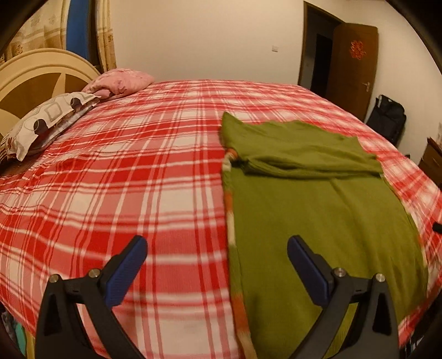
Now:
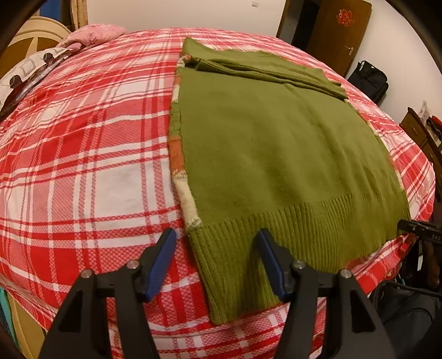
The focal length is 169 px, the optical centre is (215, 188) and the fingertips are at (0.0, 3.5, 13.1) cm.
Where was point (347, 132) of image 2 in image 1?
[384, 230]
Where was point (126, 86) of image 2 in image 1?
[169, 194]
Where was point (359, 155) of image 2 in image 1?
[391, 254]
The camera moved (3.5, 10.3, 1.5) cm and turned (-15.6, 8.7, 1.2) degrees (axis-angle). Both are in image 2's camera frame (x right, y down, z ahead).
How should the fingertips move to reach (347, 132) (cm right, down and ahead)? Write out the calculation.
Same point in image 1: (384, 230)
Lens distortion: too large to triangulate
Depth ≈ 19.8 cm
Right of the camera ≈ 21.0 cm
Down from the camera ≈ -8.8 cm
Offset = (right, down, depth) − fingertips = (21.0, -8.8, 19.8) − (0.0, 3.5, 13.1) = (21.0, -12.3, 6.7) cm
Would the fingertips close on that exact spot? no
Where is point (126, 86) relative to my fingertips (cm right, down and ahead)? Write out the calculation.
Same point in image 1: (169, 194)
Lens distortion: too large to triangulate
Depth ≈ 19.2 cm
Right of the camera ≈ -13.3 cm
Down from the camera ≈ -15.2 cm
Offset = (right, down, depth) − fingertips = (-13.3, -15.2, 19.2) − (0.0, 3.5, 13.1) = (-13.3, -18.7, 6.1) cm
Would the fingertips close on that exact spot? no
